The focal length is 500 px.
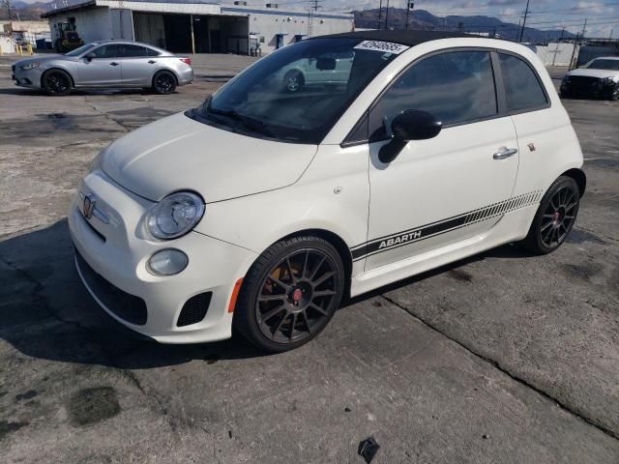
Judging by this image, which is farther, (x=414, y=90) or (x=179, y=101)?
(x=179, y=101)

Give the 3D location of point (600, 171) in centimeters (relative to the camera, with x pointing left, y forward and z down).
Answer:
(-442, 762, -92)

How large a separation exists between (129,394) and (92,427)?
0.25 m

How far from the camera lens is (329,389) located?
2611mm

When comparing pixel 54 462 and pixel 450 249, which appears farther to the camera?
pixel 450 249

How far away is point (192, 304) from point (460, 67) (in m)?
2.37

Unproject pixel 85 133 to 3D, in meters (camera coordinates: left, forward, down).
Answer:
(3.85, 8.60, -1.69)

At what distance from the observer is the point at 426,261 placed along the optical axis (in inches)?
134

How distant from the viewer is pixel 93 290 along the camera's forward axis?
280cm

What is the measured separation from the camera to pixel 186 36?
49062 mm

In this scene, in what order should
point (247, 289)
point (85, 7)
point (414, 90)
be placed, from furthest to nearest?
1. point (85, 7)
2. point (414, 90)
3. point (247, 289)

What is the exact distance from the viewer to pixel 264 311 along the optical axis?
109 inches

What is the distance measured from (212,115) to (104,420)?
2001 mm

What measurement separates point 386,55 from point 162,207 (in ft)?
5.48

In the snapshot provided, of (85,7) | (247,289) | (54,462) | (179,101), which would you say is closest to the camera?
(54,462)

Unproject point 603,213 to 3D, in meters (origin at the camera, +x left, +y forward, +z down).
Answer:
(-3.32, 5.66, -0.21)

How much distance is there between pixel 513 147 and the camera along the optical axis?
3.57 metres

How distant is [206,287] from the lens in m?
2.44

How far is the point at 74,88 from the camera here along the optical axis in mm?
13414

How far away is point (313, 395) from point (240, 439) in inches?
17.9

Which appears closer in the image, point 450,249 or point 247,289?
point 247,289

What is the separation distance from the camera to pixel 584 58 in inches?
1991

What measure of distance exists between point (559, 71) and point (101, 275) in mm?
48789
